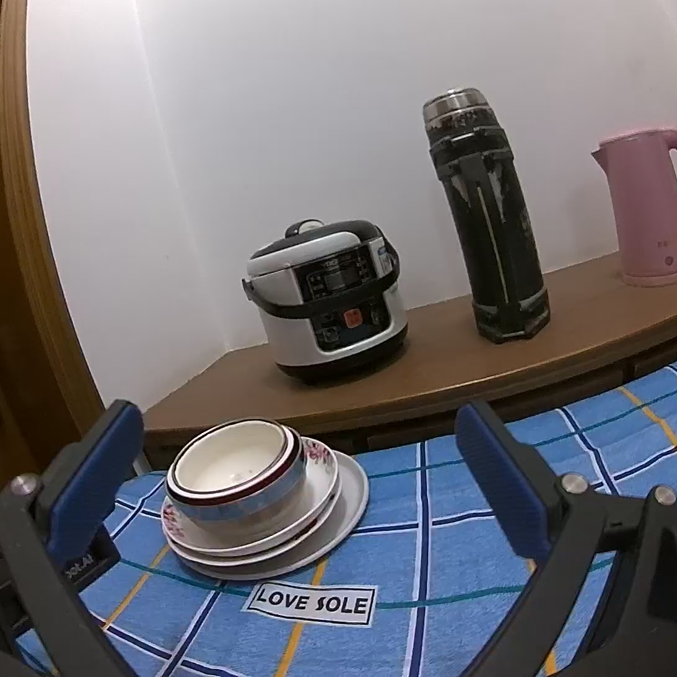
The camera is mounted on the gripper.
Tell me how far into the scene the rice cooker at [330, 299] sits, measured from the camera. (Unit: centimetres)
approx. 47 cm

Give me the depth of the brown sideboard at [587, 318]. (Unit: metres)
approx. 0.39 m

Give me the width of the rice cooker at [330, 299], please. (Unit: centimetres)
approx. 20 cm

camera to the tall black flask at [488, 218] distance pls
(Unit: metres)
approx. 0.40 m

